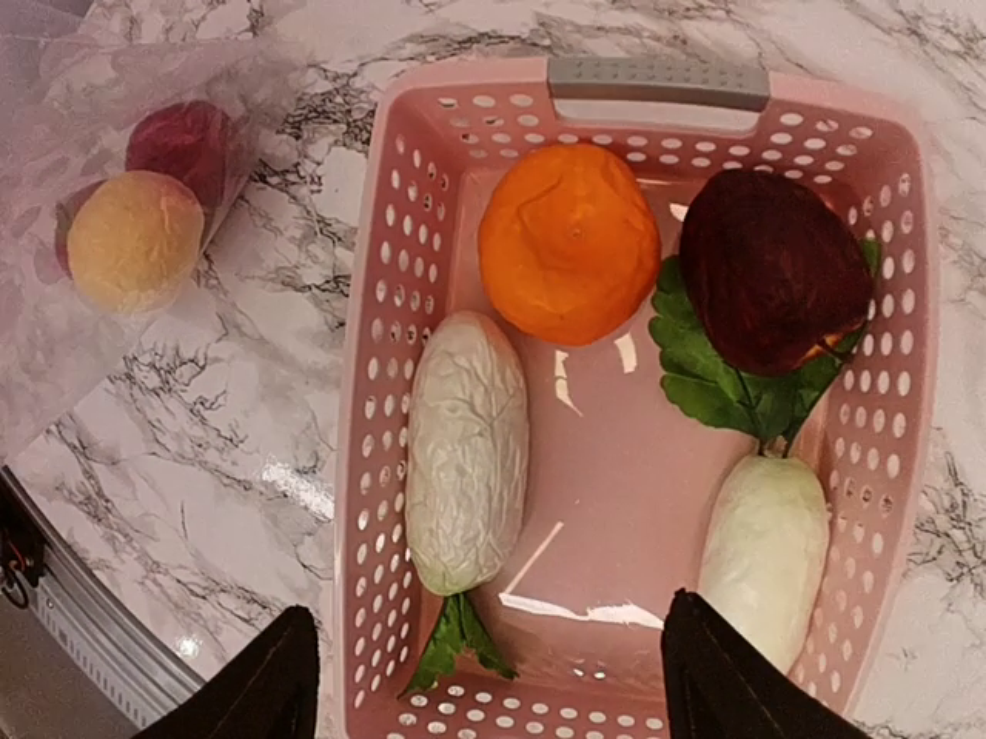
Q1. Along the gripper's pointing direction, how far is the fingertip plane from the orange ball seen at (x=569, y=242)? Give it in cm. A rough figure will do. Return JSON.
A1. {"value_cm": 13}

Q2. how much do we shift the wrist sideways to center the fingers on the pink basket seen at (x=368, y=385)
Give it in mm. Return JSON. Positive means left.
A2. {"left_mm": 42}

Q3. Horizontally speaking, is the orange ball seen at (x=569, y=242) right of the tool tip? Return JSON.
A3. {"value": true}

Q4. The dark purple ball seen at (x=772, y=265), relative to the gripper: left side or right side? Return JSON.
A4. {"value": "right"}

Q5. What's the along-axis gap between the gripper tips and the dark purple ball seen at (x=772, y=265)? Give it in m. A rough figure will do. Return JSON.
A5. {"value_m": 0.10}

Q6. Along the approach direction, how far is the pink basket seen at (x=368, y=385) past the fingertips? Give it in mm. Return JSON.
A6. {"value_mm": 112}

